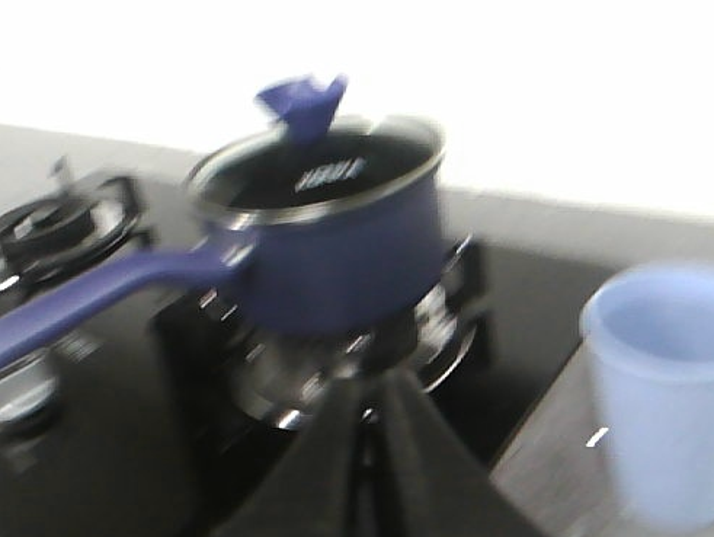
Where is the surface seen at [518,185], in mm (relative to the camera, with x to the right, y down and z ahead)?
(159, -82, 695)

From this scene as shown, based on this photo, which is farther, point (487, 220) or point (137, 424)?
point (487, 220)

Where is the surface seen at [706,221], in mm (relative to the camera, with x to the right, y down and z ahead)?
(287, -38, 580)

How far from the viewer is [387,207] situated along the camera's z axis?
1.326ft

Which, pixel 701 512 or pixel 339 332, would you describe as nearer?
pixel 701 512

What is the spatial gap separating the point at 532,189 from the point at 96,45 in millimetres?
681

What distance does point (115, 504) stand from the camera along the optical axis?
44.0 cm

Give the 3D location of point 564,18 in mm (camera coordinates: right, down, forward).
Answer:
(176, -212, 592)

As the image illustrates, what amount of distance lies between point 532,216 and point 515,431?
26.7 centimetres

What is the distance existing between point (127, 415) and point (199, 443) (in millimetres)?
71

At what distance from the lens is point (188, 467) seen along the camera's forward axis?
456 millimetres

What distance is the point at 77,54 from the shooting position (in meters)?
1.059

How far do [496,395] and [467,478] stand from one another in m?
0.393

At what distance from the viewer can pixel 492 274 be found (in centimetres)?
57.4

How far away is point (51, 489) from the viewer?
462mm

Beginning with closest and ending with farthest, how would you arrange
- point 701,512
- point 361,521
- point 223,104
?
point 361,521
point 701,512
point 223,104

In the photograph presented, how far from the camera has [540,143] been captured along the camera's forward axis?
0.660 metres

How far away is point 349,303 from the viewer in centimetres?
42.3

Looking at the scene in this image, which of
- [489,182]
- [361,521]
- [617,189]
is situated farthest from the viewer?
[489,182]

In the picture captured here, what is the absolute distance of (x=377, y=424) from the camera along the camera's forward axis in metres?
0.096

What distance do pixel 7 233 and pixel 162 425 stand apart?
0.382 m

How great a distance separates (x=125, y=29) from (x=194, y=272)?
70.3 cm
